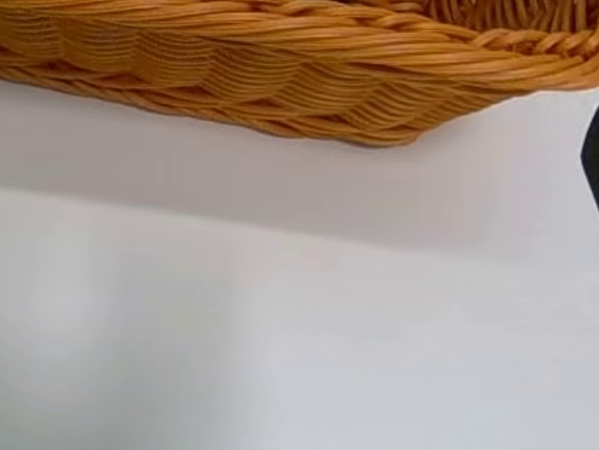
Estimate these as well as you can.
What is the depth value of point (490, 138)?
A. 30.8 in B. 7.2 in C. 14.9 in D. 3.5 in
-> C
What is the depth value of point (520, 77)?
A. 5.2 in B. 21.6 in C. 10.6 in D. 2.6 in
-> C
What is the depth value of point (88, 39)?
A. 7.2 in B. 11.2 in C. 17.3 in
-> B
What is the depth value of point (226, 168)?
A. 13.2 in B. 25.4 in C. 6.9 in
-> A
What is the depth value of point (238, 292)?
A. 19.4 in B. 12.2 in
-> B
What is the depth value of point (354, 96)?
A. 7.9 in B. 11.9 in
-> B
